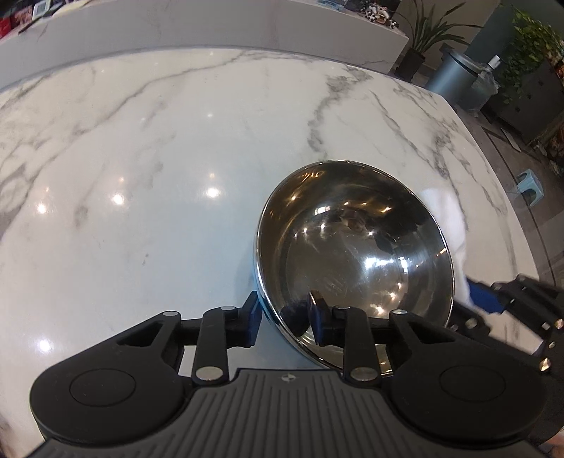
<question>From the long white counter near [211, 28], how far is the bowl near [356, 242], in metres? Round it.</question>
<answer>Roughly 1.28 m</answer>
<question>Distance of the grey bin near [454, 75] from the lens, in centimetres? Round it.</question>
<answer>Roughly 117 cm</answer>
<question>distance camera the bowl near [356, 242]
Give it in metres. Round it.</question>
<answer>Roughly 0.17 m</answer>
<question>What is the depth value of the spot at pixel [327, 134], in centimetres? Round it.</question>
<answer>Roughly 28 cm</answer>
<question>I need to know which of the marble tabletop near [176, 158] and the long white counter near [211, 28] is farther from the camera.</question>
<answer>The long white counter</answer>
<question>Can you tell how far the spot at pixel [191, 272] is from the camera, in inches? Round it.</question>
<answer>Roughly 7 in</answer>
